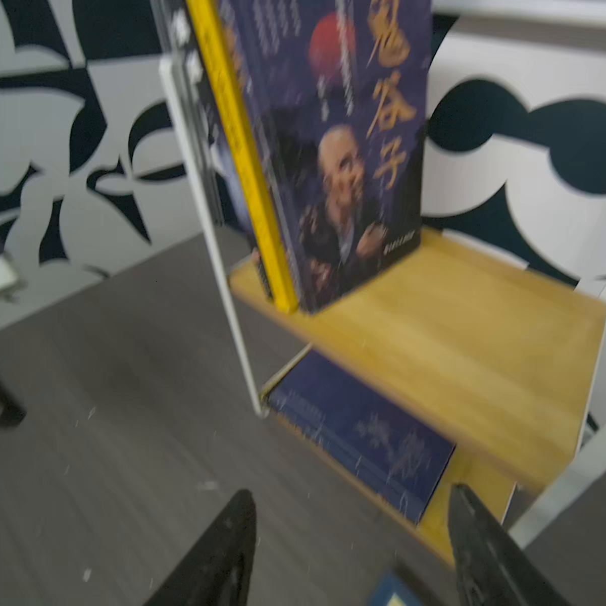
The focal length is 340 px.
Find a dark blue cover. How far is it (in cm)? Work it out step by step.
Position in the image: (397, 455)
Endpoints: (292, 369), (435, 485)
Size in pixels = √((435 − 292)² + (485 − 369)²) = 184 px
Real size ≈ 18.6 cm
Depth = focal length × real size ÷ size in pixels = 340 × 18.6 ÷ 184 = 34.4 cm
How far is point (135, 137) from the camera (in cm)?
61.9
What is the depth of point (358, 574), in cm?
33.0
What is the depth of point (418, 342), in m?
0.261
